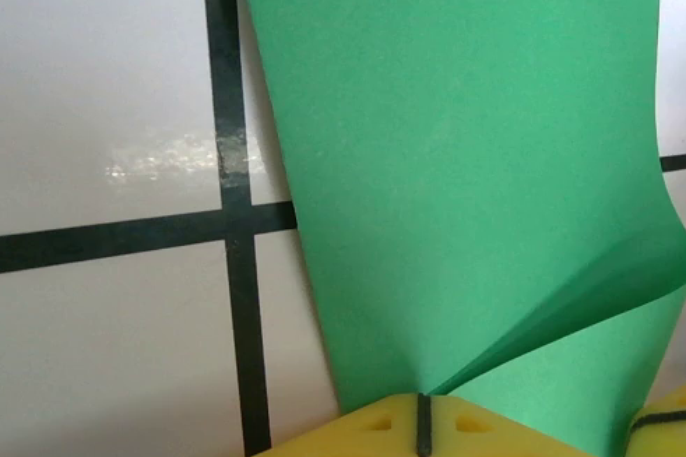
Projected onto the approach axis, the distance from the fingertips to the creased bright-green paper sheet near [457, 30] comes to 1.0 in.
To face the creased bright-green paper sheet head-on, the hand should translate 0.2 in to the right and 2.4 in up.
